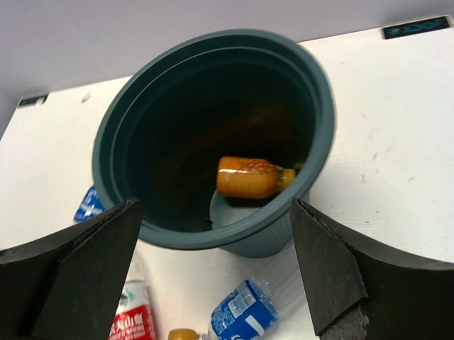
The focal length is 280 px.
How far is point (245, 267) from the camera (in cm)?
42.1
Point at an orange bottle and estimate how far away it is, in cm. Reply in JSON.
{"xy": [243, 177], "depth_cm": 40.1}
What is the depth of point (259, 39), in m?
0.275
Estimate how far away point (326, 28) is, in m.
0.559
